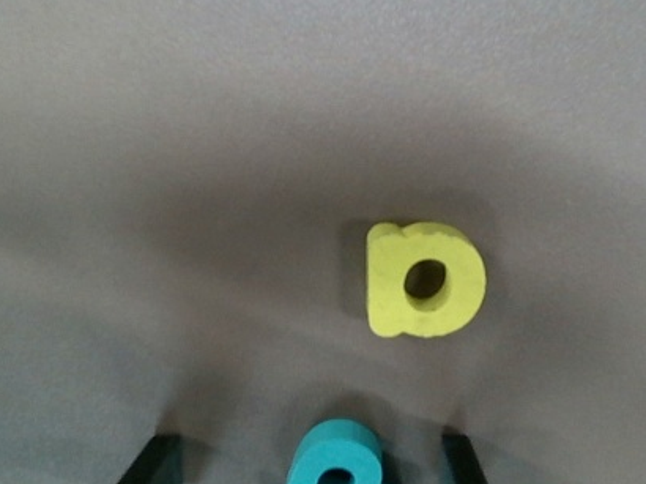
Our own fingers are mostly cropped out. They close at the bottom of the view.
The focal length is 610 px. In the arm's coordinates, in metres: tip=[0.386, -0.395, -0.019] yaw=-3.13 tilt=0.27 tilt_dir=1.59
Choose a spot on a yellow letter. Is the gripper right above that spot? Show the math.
Yellow letter: at (426, 251)
Where the gripper would land: (309, 461)
Gap right in the picture ≈ 0.027 m
Gap up in the picture ≈ 0.067 m
Picture right, in the arm's axes = (cos(yaw), sin(yaw)) = (cos(-3.13), sin(-3.13)) = (-1.000, -0.012)
Picture up, in the arm's axes = (-sin(yaw), cos(yaw)) = (0.012, -1.000)
Move = gap right · picture right + gap up · picture up = 0.027 · (-1.000, -0.012) + 0.067 · (0.012, -1.000) = (-0.026, -0.067) m
Target = tip + move = (0.386, -0.395) + (-0.026, -0.067) = (0.360, -0.462) m
Distance to move = √((-0.026)² + (-0.067)²) = 0.072 m
Lined up (within 0.02 m)? 0.072 ≥ 0.02, so no
